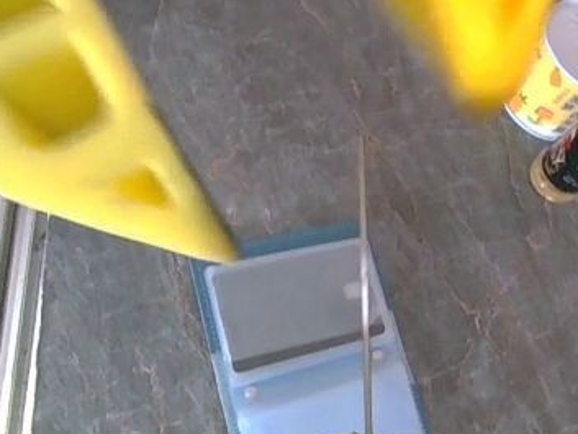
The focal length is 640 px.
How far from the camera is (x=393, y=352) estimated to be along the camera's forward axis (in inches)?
13.79

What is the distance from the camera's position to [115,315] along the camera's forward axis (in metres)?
0.342

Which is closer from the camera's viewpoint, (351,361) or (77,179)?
(77,179)

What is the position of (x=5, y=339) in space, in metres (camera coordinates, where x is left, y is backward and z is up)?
(0.137, -0.331, -0.060)

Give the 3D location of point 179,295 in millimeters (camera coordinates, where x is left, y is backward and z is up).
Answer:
(58, -352, -42)

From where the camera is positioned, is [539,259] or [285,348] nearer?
[285,348]

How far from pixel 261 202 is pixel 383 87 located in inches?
4.75

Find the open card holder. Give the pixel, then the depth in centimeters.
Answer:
(320, 415), 33.1 centimeters

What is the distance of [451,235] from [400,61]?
0.129 m

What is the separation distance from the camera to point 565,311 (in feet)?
1.274

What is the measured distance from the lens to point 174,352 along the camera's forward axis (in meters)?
0.340

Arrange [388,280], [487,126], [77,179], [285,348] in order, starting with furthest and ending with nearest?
[487,126]
[388,280]
[285,348]
[77,179]

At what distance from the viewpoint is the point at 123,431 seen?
1.057ft

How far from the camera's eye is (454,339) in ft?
1.211

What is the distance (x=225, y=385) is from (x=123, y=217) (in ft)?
0.880

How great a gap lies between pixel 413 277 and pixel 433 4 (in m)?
0.293

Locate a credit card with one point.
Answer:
(365, 284)

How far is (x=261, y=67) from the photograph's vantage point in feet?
1.362

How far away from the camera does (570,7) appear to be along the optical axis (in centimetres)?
40.3

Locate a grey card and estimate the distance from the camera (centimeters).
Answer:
[290,308], 34.7 centimeters
